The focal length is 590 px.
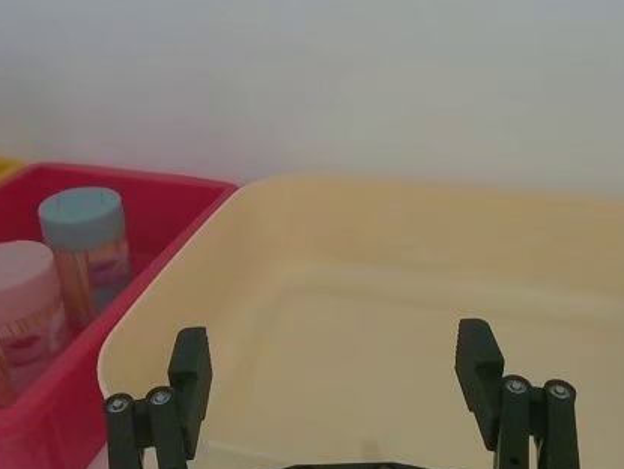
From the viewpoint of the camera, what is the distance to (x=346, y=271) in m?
0.410

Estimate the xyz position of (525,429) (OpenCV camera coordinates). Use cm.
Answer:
(4.9, 4.5, 13.8)

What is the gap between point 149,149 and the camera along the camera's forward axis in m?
0.447

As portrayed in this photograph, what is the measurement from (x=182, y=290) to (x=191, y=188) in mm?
127

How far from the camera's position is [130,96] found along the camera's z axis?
432 millimetres

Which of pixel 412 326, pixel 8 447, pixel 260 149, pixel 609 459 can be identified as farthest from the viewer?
pixel 260 149

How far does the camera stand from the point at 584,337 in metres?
0.353

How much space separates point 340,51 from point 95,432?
26.5 cm

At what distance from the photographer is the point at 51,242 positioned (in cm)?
35.1

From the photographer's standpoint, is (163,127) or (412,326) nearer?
(412,326)

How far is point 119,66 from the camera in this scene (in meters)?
0.424

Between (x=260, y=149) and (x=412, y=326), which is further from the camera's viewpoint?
(x=260, y=149)

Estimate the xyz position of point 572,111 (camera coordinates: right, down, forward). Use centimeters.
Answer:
(15.9, -7.5, 35.9)

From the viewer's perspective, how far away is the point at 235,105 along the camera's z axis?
0.418m

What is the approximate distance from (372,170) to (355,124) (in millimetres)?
35

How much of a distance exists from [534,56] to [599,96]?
0.150ft

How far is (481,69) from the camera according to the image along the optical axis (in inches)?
14.27

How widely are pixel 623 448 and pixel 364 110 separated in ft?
0.802

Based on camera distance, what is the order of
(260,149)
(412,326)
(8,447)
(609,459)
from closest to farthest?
(8,447) → (609,459) → (412,326) → (260,149)

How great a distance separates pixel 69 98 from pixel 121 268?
0.160 metres

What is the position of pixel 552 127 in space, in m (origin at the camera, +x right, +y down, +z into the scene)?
(0.150, -0.067, 0.366)

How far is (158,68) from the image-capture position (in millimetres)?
418

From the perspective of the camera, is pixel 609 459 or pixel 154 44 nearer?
pixel 609 459
